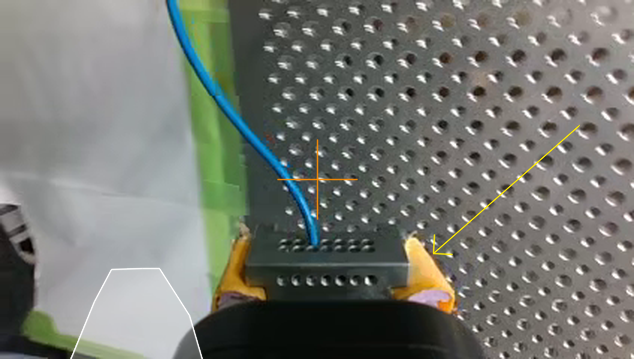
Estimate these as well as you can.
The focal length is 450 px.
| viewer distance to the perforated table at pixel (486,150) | 28 centimeters |
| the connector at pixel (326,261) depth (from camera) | 11 centimeters |
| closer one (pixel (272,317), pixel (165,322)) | Pixel (272,317) |
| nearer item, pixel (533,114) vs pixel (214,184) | Pixel (533,114) |
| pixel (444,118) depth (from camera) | 28 centimeters |
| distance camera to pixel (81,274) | 49 centimeters |
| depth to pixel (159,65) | 34 centimeters |
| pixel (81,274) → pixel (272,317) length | 48 centimeters |
